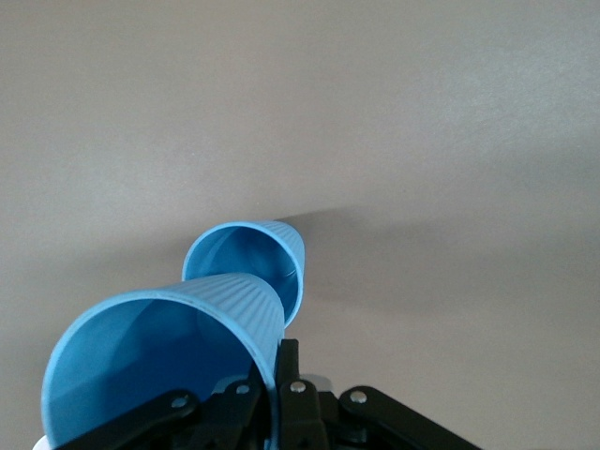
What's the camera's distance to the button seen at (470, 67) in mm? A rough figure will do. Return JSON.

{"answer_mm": null}

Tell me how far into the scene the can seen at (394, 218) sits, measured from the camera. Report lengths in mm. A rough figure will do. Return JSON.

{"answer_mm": null}

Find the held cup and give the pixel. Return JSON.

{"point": [159, 366]}

